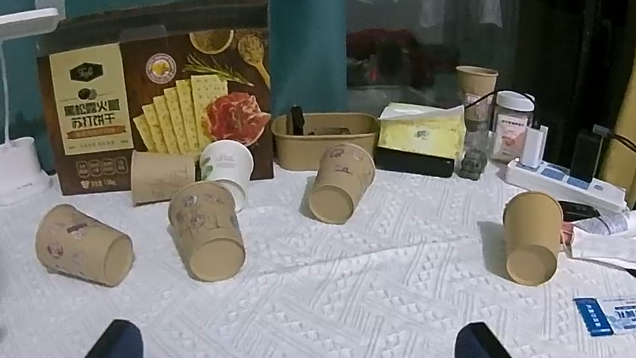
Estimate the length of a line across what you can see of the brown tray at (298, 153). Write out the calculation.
Real size ≈ 15.0 cm
Opposite edges: (275, 143), (377, 139)
Size in the image = √((377 - 275)² + (143 - 139)²) = 102 px
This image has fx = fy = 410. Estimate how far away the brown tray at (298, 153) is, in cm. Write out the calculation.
Distance from the camera = focal length · real size / size in the image = 410 · 15.0 / 102 = 60.3 cm
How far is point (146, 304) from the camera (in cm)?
35.5
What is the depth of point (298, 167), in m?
0.615
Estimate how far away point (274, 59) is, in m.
0.620
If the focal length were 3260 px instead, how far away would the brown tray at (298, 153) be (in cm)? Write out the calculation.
Distance from the camera = focal length · real size / size in the image = 3260 · 15.0 / 102 = 479.4 cm
